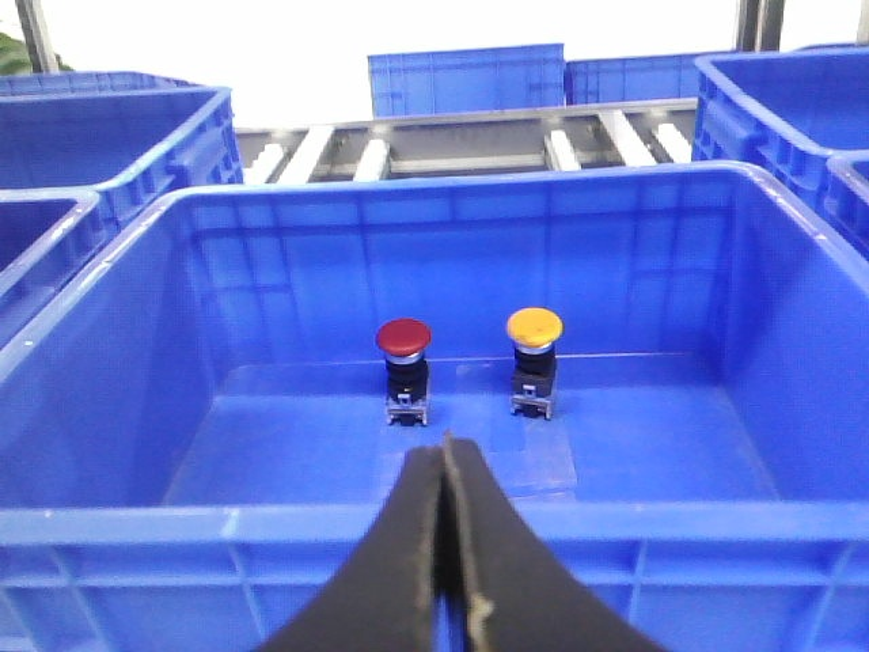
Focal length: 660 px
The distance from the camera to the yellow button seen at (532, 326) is 452 mm.
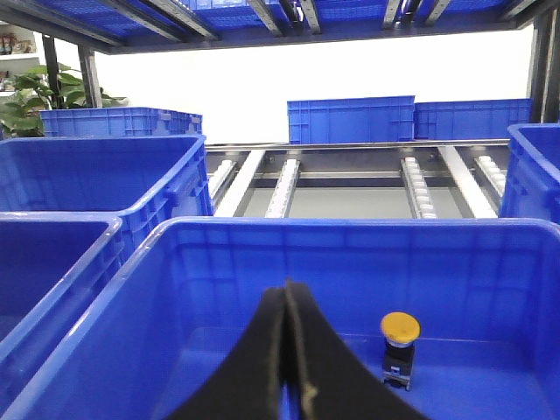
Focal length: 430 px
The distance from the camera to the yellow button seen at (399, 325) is 427 mm.
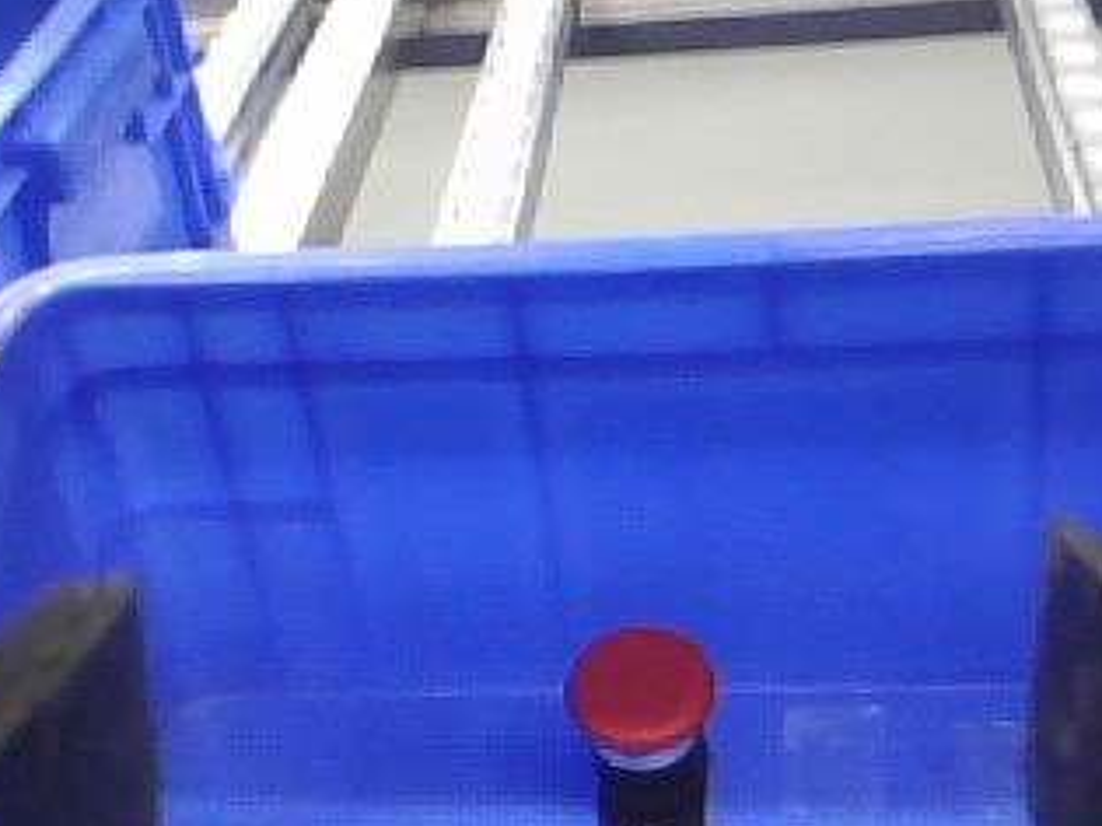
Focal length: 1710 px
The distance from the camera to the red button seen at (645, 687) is 427 mm.
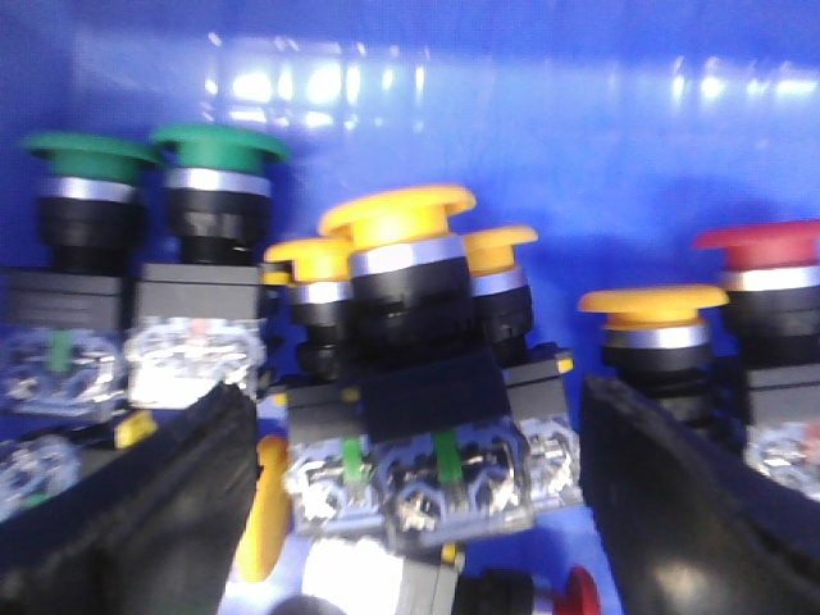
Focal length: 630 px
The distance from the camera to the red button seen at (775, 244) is 166 mm.
